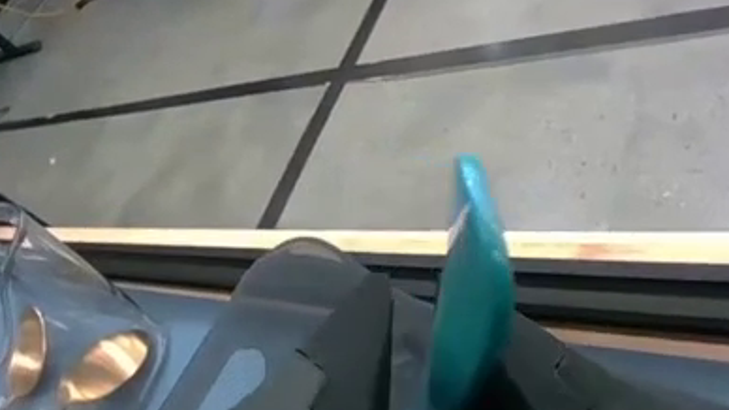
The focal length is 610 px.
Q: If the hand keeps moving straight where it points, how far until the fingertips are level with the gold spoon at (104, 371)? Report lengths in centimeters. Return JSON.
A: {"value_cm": 18.0}
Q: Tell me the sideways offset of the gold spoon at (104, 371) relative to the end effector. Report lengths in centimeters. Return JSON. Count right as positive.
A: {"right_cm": -15.3}
